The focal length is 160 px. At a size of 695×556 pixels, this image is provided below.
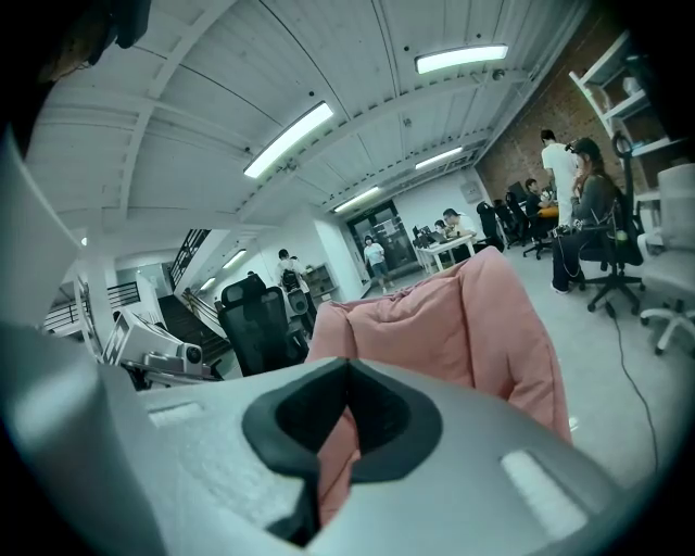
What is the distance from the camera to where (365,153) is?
2.84m

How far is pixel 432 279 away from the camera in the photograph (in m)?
0.47

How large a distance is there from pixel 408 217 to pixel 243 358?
5182mm

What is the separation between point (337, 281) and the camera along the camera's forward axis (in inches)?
150.84

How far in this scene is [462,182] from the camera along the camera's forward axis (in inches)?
161.12

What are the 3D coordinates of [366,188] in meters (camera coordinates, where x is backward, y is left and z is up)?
(-3.960, -0.484, 2.340)

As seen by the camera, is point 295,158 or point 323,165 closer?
point 295,158

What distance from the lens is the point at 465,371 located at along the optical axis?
32.8 centimetres

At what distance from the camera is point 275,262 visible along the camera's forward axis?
4347mm

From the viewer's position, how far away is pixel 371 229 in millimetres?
4926

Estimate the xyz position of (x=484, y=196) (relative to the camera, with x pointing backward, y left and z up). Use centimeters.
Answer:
(-391.6, -427.8, 255.7)

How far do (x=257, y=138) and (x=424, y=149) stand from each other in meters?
3.72

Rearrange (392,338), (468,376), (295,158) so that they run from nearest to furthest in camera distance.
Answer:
1. (468,376)
2. (392,338)
3. (295,158)

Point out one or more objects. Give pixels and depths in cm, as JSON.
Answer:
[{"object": "pink seat", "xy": [455, 327], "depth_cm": 38.0}]

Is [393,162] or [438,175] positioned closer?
[393,162]

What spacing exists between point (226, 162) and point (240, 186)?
636 millimetres

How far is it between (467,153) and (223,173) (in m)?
5.84

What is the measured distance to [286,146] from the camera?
4.909 feet
